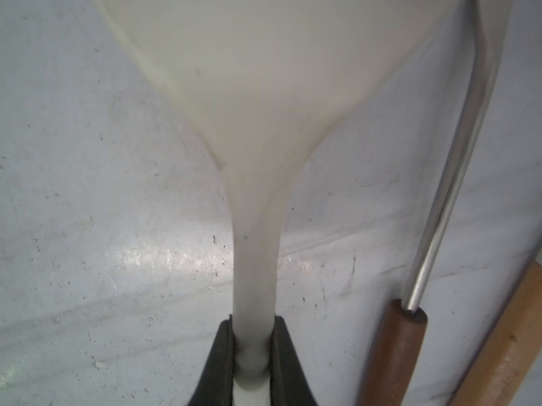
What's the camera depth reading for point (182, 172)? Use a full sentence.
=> Point (182, 172) has a depth from the camera of 11.7cm.
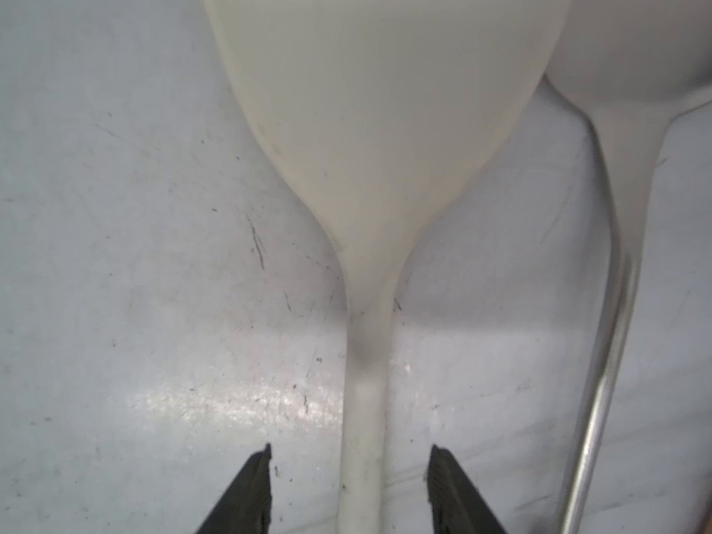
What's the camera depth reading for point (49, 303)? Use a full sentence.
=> Point (49, 303) has a depth from the camera of 12.4cm.
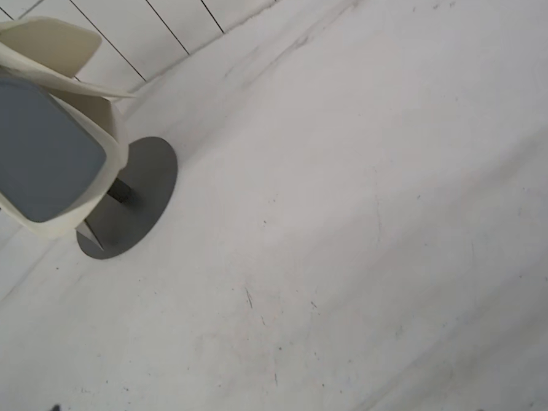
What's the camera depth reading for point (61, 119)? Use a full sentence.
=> Point (61, 119) has a depth from the camera of 28.2cm.
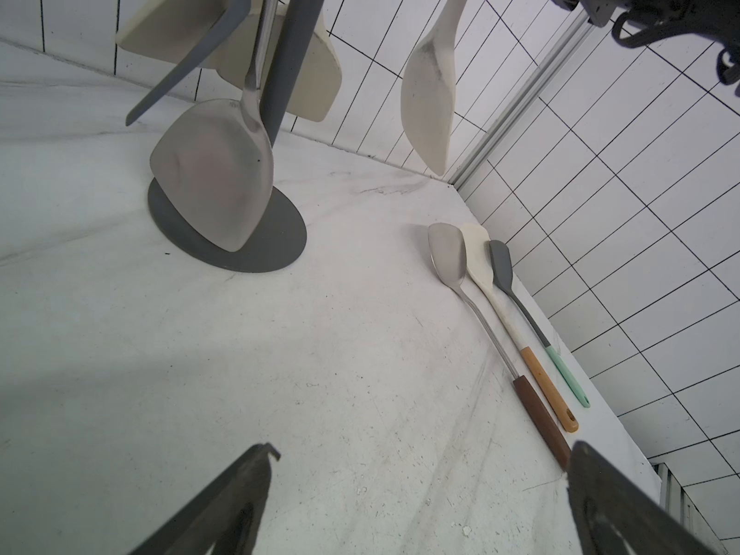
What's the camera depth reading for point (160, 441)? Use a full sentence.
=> Point (160, 441) has a depth from the camera of 19.7cm.
